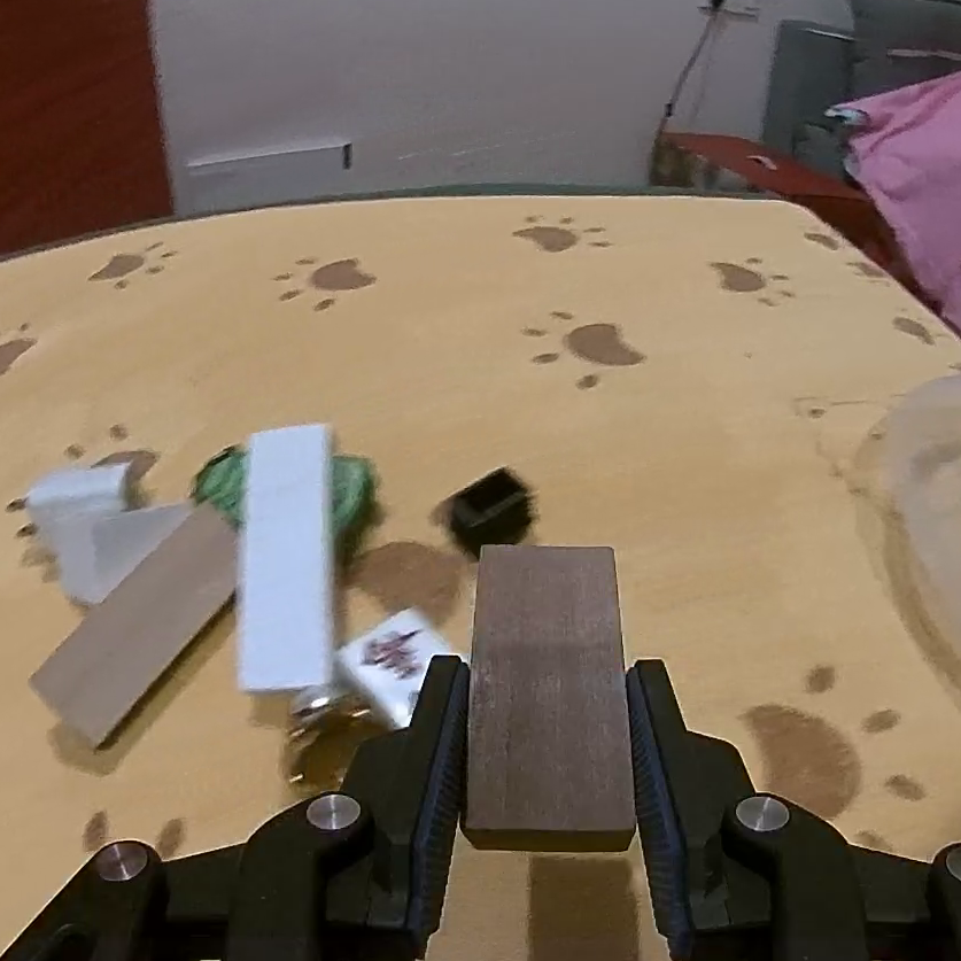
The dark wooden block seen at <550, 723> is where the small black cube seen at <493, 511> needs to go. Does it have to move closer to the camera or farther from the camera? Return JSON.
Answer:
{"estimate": "closer"}
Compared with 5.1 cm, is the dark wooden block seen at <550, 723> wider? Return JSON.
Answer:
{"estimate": false}
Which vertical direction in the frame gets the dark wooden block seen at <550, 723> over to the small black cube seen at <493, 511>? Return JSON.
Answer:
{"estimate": "up"}
